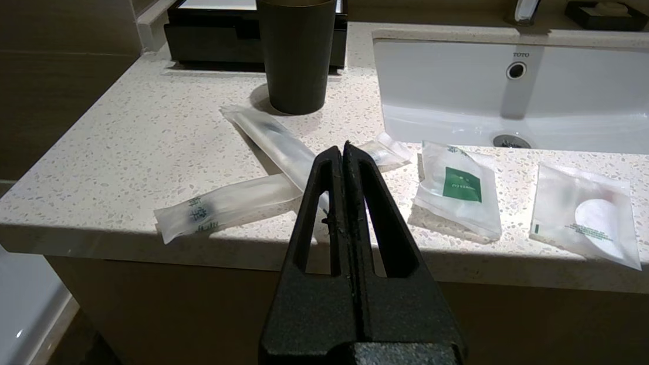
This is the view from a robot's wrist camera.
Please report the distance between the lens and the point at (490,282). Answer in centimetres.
The point at (490,282) sits about 29.0 cm away.
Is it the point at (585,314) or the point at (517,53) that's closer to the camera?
I'd say the point at (585,314).
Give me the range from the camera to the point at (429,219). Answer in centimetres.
Estimated at 28.4 cm.
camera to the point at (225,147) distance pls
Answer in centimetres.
Close to 35.0 cm.
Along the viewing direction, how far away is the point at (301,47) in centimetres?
Estimated at 34.2 cm.
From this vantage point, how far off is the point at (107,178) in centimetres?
31.6 cm from the camera.
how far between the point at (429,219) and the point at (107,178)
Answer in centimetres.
Estimated: 26.4 cm.
